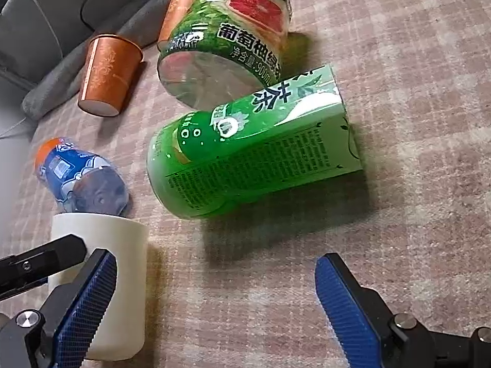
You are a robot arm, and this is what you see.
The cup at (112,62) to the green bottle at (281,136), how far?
25.7cm
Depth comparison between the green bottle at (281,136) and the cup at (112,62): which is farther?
the cup
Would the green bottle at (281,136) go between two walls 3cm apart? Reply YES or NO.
NO
